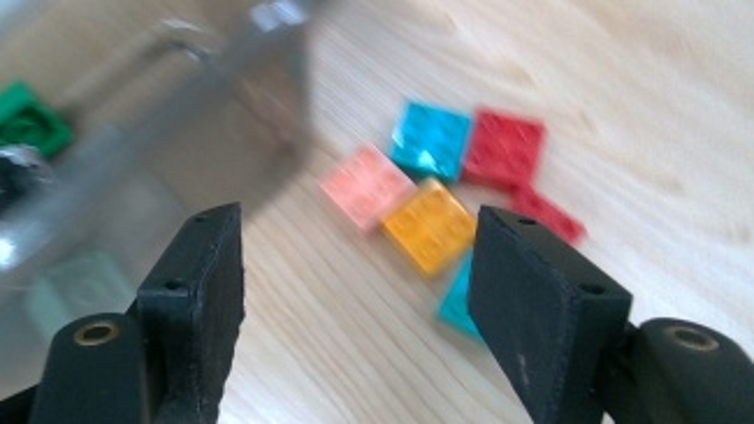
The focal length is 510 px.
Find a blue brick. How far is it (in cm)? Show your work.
Position in the image: (432, 130)
Edges: (420, 178), (439, 106)
Apparent span = √((439 − 420)² + (178 − 106)²) = 74 px
Physical span ≈ 3.5 cm
Depth = focal length × physical span ÷ apparent span = 510 × 3.5 ÷ 74 = 24.1 cm
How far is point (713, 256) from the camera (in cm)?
21.9
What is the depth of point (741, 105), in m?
0.24
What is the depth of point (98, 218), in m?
0.26
